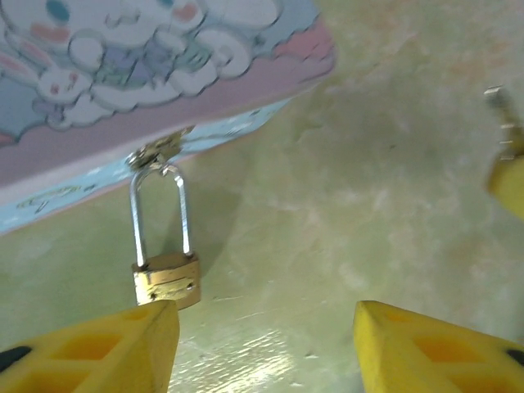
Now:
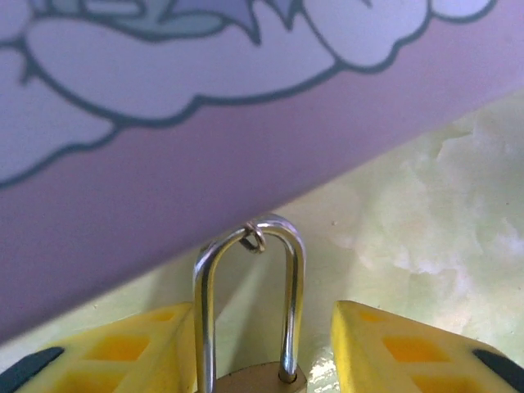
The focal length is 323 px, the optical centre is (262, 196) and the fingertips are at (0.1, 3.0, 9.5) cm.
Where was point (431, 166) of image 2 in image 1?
[293, 146]
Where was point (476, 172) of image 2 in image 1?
[324, 150]
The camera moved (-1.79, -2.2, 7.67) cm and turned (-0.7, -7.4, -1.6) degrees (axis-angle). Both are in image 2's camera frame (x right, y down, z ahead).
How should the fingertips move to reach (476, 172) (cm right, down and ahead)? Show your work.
Same point in image 1: (324, 150)
Lens distortion: small
With the camera's turn undone = (324, 150) rotated by (0.7, 7.4, 1.6) degrees = (370, 147)
Parallax in x = 370 - 476 = -106 px
Pixels from centre = 370 - 262 = 108 px
Depth = (focal length × move right - pixels from centre × move ahead) / parallax = (323 × (-1.79) - 108 × 7.67) / (-106) = (-578.17 - 828.36) / (-106) = -1406.53 / (-106) = 13.3 cm
Right of the camera = (x - centre x) × depth / focal length = (476 - 262) × 13.3 / 323 = 8.8 cm
Down from the camera = (y - centre y) × depth / focal length = (172 - 196) × 13.3 / 323 = -1.0 cm
Offset = (right, down, depth) - fingertips = (8.8, -1.0, 13.3) - (0.1, 3.0, 9.5) = (8.7, -4.0, 3.8) cm
Is that point where the fingertips would close? no
